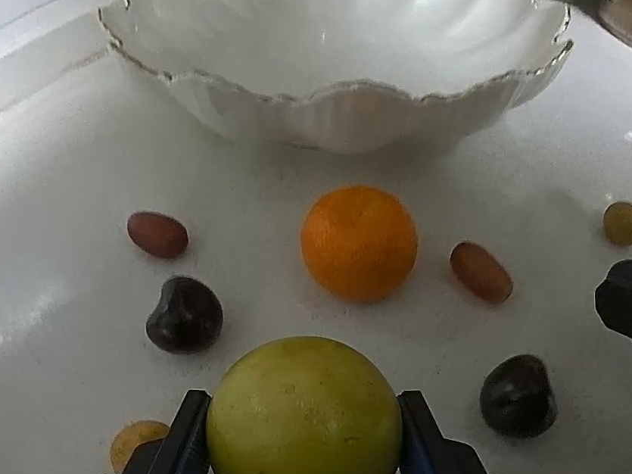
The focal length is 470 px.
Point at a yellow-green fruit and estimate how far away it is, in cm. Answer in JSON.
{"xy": [301, 419], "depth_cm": 8.9}
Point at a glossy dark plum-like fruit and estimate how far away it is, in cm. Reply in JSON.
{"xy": [188, 316], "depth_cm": 16.1}
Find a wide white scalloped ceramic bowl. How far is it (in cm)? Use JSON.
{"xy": [339, 43], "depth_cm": 29.9}
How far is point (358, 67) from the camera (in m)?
0.279
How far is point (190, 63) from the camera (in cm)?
26.9
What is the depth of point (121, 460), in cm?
13.1
